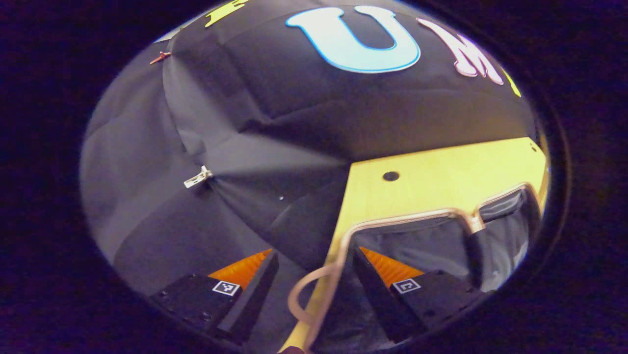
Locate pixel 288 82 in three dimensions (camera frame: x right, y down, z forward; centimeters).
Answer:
(-7.2, -27.7, 32.2)

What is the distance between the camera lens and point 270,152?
1.539 feet

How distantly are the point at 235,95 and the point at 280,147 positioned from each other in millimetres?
234

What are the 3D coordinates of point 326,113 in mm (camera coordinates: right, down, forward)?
(24, -200, 386)

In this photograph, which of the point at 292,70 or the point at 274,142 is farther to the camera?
the point at 274,142

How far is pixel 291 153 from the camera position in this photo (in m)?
0.479

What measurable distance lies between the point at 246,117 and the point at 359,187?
39.2 centimetres

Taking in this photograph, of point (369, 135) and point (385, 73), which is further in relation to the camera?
point (369, 135)

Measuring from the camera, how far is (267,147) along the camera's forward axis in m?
0.460

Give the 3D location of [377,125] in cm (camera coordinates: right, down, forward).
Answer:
(16.5, -17.3, 39.6)

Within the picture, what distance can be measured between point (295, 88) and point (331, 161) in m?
0.273

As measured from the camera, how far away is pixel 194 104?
321mm

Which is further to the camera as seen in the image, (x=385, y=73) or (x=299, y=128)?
(x=299, y=128)

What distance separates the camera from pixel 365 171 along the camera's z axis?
46.2 centimetres

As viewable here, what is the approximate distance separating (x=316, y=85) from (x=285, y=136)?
0.189 m

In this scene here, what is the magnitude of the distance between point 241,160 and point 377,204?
1.362 ft

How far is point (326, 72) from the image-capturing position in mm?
295

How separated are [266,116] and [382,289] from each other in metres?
0.468

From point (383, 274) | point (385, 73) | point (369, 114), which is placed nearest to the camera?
point (383, 274)

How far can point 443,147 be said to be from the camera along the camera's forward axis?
385 mm

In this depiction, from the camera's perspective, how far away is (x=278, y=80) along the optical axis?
0.319 meters

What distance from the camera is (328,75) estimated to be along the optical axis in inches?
11.91

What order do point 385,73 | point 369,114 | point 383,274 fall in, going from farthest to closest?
1. point 369,114
2. point 385,73
3. point 383,274
